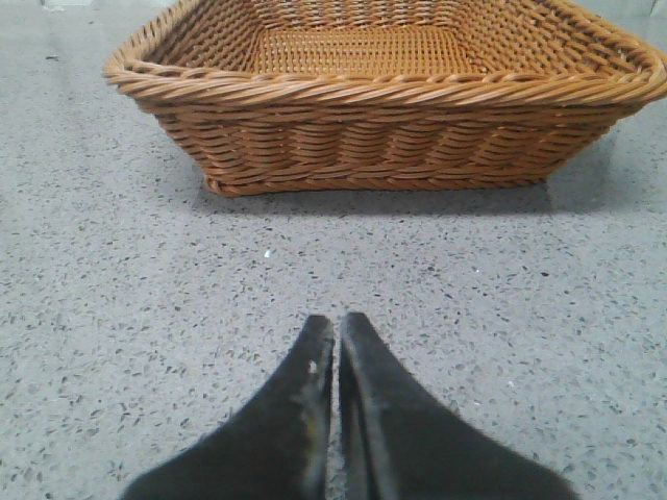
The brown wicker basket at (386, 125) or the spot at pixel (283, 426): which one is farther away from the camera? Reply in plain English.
Of the brown wicker basket at (386, 125) and the spot at pixel (283, 426), the one with the larger depth is the brown wicker basket at (386, 125).
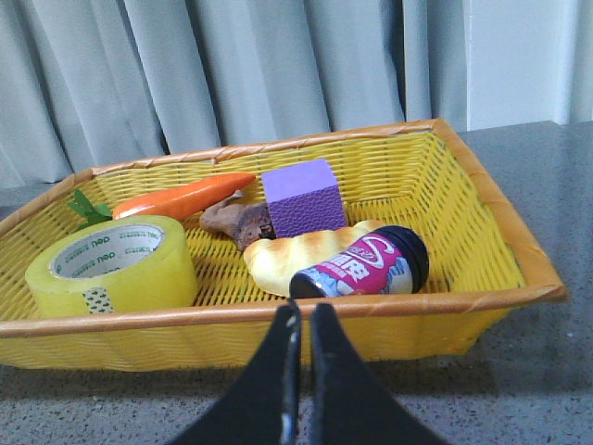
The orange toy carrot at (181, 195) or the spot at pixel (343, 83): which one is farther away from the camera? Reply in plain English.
Of the orange toy carrot at (181, 195) and the spot at pixel (343, 83), the one with the larger depth is the spot at pixel (343, 83).
